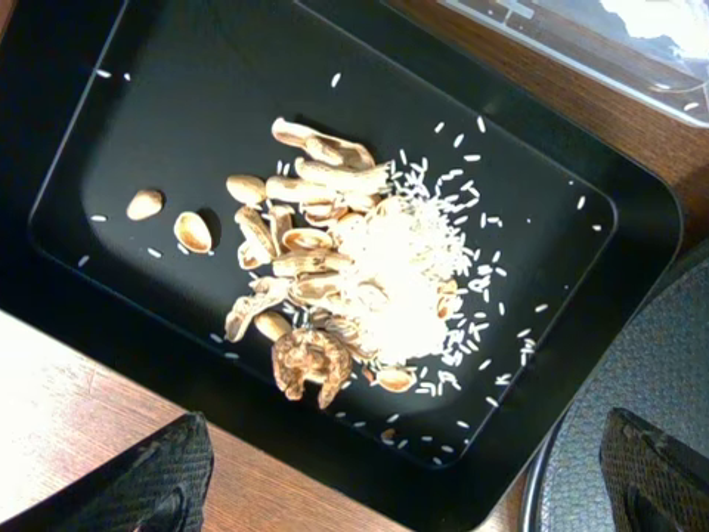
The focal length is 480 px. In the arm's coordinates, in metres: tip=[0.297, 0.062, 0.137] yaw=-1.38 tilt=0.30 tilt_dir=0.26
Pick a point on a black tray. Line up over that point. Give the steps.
Black tray: at (70, 133)
Where the gripper would land: (413, 294)
Gap right in the image ~ -0.166 m
Gap up in the image ~ 0.074 m
Image right, in the arm's axes = (cos(yaw), sin(yaw)) = (cos(-1.38), sin(-1.38)) = (0.190, -0.982)
Image up, in the arm's axes = (-sin(yaw), cos(yaw)) = (0.982, 0.190)
Move = gap right * image right + gap up * image up = -0.166 * (0.190, -0.982) + 0.074 * (0.982, 0.190) = (0.041, 0.177) m
Goal = tip + move = (0.297, 0.062) + (0.041, 0.177) = (0.338, 0.239) m
Length of the move = sqrt(0.041**2 + 0.177**2) = 0.182 m
Lined up to begin with (within 0.02 m)? 0.182 >= 0.02, so no
